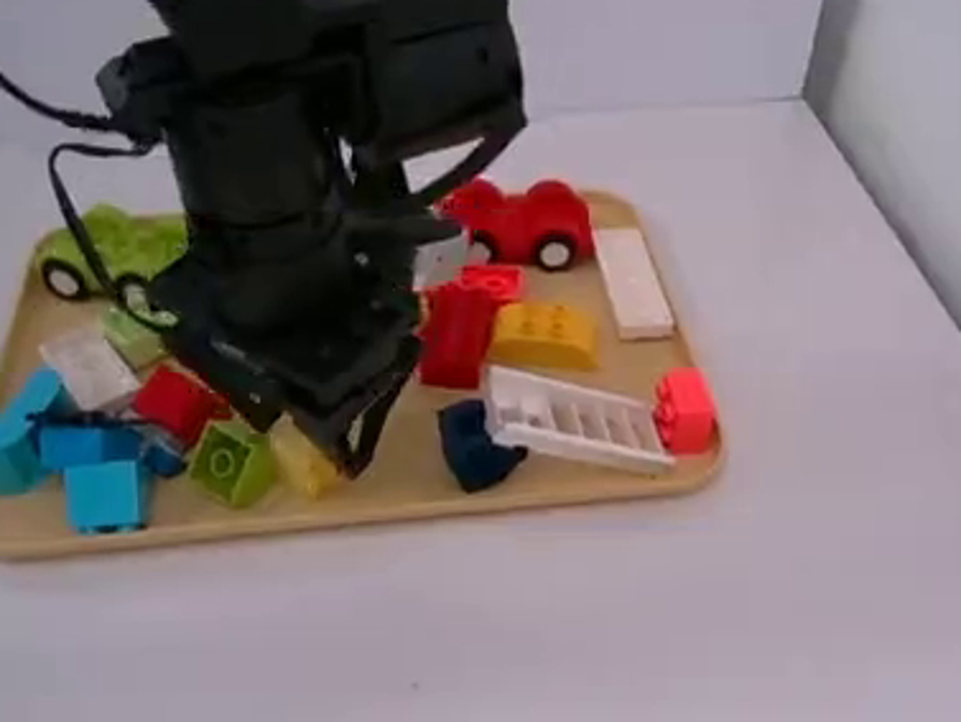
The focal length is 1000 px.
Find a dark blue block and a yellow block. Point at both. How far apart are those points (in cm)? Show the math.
Dark blue block: at (480, 465), depth ≈ 48.7 cm
Yellow block: at (536, 332), depth ≈ 55.9 cm
Offset across the image ≈ 7.8 cm
Depth offset = 55.9 - 48.7 = 7.2 cm
Total distance = sqrt(offset across the image^2 + depth offset^2) = sqrt(7.8^2 + 7.2^2) = 10.6 cm
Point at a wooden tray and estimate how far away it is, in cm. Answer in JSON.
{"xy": [411, 486], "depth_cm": 50.5}
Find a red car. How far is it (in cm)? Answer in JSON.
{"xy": [541, 225], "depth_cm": 61.6}
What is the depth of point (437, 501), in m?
0.50
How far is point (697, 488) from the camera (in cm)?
51.6
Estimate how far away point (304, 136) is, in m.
0.35
